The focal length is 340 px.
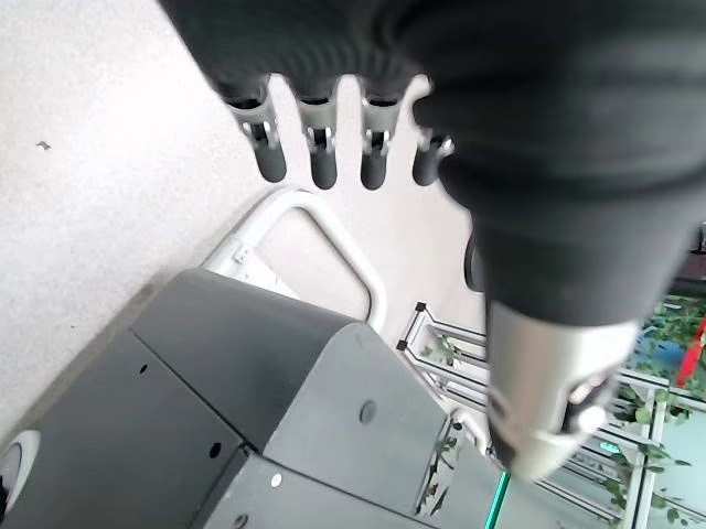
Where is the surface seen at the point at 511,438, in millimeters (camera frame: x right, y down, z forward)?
(36, 37, 82)

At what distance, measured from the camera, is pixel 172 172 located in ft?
2.03

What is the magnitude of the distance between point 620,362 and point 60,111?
69.3cm

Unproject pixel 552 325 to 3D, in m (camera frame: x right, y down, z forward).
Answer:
(0.034, 0.008, 0.061)

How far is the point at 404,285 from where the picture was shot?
1.28 metres

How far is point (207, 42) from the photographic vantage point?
0.07 meters

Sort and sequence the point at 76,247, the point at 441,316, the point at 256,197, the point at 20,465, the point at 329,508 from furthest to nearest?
the point at 441,316, the point at 256,197, the point at 76,247, the point at 20,465, the point at 329,508

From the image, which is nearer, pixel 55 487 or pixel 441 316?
pixel 55 487

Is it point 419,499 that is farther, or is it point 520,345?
point 419,499

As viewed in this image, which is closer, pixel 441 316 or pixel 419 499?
pixel 419 499

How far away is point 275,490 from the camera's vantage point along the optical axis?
28.3cm

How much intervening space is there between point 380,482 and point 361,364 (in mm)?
145

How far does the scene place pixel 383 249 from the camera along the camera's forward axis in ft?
3.78

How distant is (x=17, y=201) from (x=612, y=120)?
2.188 feet

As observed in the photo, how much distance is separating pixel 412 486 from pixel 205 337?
31.9cm

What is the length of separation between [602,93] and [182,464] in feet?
1.17

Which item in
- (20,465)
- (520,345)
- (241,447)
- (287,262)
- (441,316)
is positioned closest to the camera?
(520,345)

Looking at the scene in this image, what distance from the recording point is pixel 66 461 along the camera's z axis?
371 millimetres

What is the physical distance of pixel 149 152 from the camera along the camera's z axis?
58.6 cm

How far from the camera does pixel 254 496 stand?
270mm

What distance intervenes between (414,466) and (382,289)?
0.69m

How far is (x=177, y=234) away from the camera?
2.097 ft

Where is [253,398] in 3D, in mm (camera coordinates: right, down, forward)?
(-97, 106, 311)
